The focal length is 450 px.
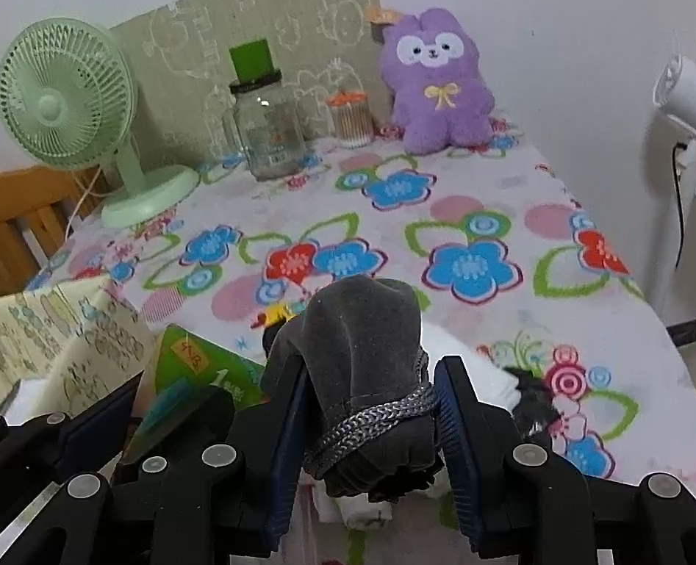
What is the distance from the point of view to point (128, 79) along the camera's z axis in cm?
47.4

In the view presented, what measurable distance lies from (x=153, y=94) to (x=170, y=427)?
0.707 meters

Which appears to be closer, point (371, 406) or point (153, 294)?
point (371, 406)

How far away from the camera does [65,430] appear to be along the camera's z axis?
0.374 ft

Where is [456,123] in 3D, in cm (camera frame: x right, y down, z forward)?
(13.5, -19.9, 53.3)

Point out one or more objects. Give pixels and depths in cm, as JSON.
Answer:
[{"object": "drawstring", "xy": [379, 422], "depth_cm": 10.0}]

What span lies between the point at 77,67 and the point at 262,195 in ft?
0.970

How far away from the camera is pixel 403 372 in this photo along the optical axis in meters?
0.106

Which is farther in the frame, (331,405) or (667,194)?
(667,194)

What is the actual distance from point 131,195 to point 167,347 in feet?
1.917

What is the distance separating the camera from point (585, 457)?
20.8 centimetres

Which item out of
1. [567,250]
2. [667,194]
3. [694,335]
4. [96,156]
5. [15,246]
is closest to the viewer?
[567,250]

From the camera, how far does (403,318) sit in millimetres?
110

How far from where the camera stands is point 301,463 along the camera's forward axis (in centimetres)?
10.4

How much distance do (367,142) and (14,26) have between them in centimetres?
70.7

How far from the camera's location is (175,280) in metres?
0.451

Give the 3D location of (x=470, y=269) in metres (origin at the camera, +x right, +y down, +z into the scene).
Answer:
(0.098, -0.010, 0.358)

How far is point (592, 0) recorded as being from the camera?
20.98 inches
